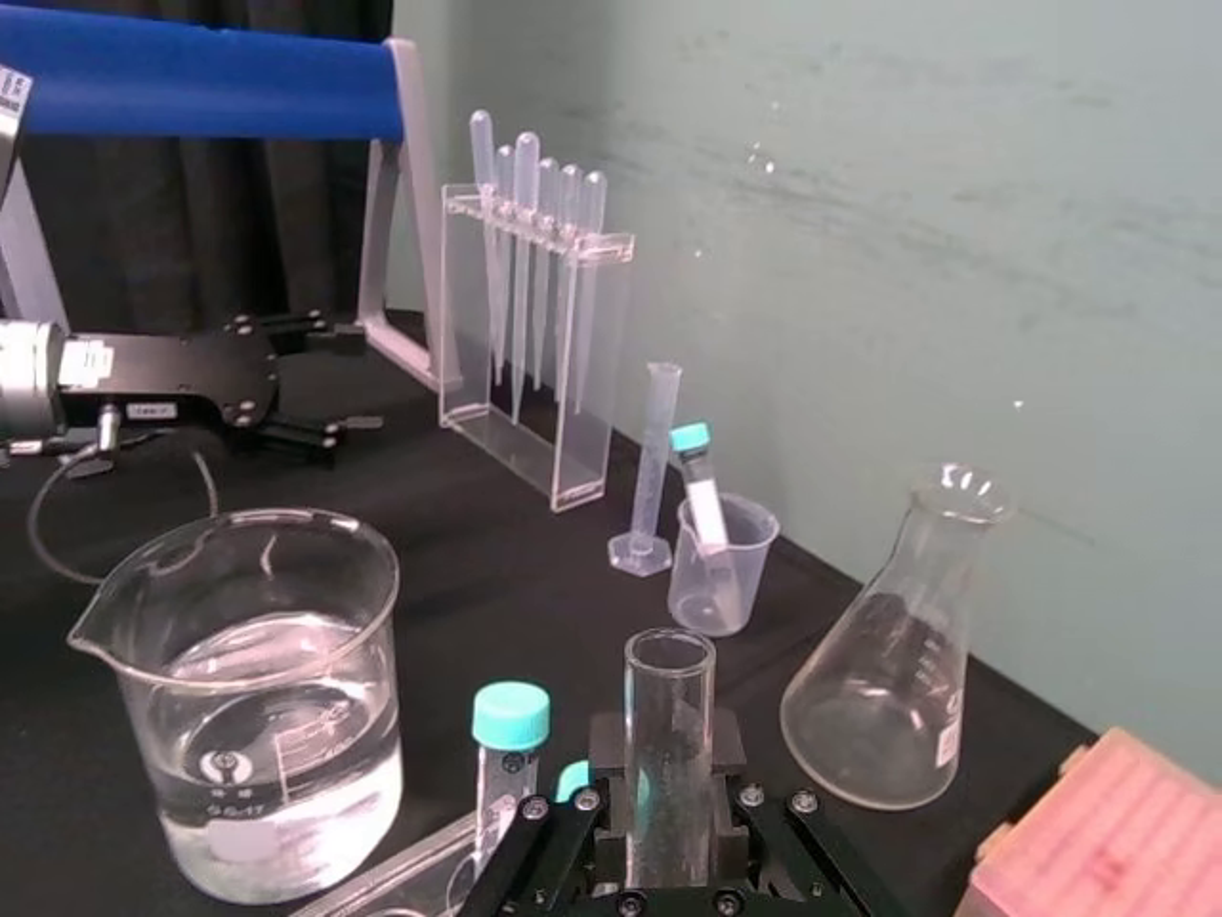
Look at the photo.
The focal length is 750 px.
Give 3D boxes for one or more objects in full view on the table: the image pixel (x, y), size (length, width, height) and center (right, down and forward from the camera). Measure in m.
- glass beaker: [251, 654], [0.091, 0.089, 0.120], [-0.127, 0.096, 0.281] m

